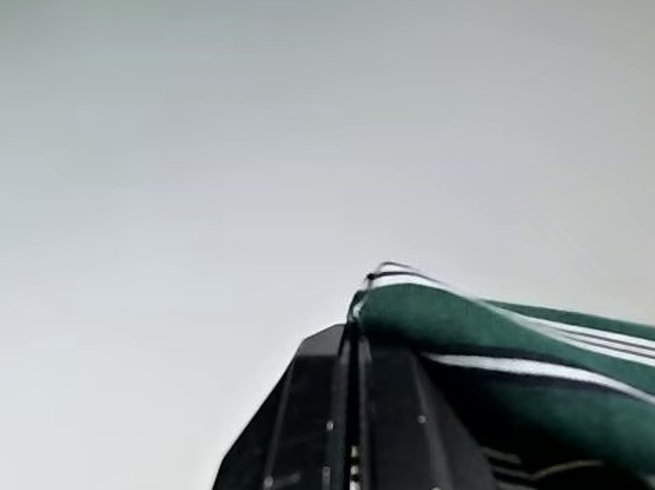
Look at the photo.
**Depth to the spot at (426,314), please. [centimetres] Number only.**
8

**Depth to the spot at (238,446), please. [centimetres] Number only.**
6

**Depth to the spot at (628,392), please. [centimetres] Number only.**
7

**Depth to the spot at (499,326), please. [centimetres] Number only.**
8

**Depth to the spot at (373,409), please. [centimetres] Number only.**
6

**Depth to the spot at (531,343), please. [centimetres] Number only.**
7

